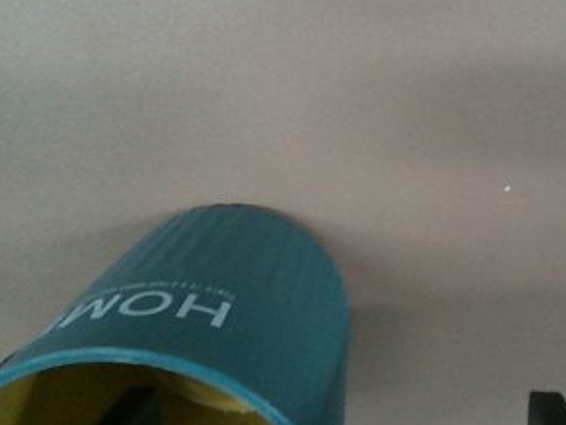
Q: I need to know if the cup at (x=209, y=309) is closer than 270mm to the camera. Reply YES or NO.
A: YES
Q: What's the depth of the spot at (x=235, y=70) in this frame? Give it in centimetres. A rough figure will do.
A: That's 20cm.
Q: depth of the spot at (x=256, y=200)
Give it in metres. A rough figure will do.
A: About 0.21m.
